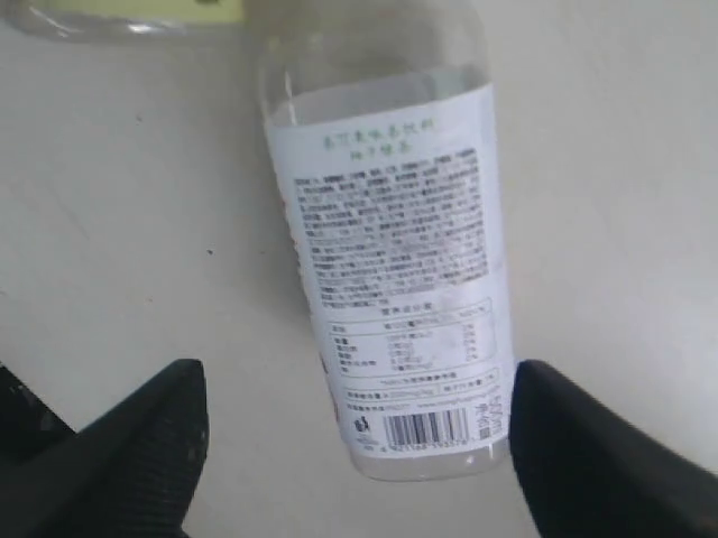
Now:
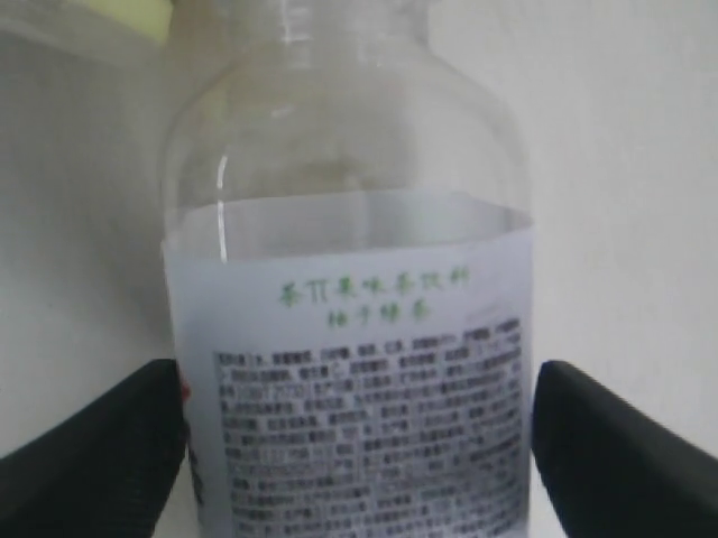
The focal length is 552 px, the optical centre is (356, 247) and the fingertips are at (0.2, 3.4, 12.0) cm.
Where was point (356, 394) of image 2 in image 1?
[371, 198]
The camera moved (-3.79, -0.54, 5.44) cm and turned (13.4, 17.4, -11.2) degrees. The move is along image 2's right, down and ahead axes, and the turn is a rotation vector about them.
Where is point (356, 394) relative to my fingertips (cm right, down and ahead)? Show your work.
In image 1: (371, 198)
Lens distortion: small
Without the rotation = (371, 198) rotated by (-13.4, -17.4, 11.2) degrees = (196, 316)
Parallax in x = 196 − 356 = -160 px
Pixels from centre = 196 − 356 = -160 px
Depth = (focal length × move right − pixels from centre × move ahead) ÷ parallax = (552 × (-3.79) − (-160) × 5.44) ÷ (-160) = (-2092.08 − (-870.4)) ÷ (-160) = -1221.68 ÷ (-160) = 7.6 cm
Right of the camera = (x − centre x) × depth ÷ focal length = (356 − 356) × 7.6 ÷ 552 = 0.0 cm
Down from the camera = (y − centre y) × depth ÷ focal length = (394 − 247) × 7.6 ÷ 552 = 2.0 cm
From the fingertips = (right, down, depth) − fingertips = (0.0, 2.0, 7.6) − (0.2, 3.4, 12.0) = (-0.2, -1.4, -4.4) cm
Would closing now pinch that exact spot? no
